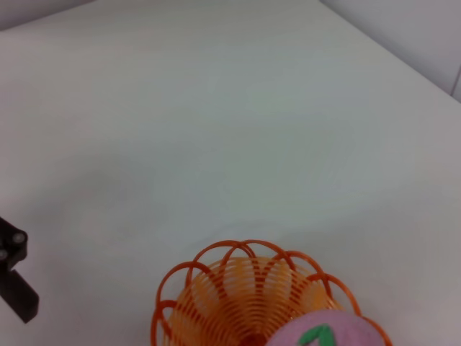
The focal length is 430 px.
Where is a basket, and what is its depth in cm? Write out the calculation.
Pixel: (240, 298)
Edge pixels: (157, 293), (351, 293)
Size in pixels = 351 − 157 = 194 px
Real size ≈ 12.9 cm
Depth = focal length × real size / size in pixels = 430 × 12.9 / 194 = 28.6 cm
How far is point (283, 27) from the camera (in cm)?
51.2
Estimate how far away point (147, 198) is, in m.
0.36
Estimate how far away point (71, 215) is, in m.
0.36
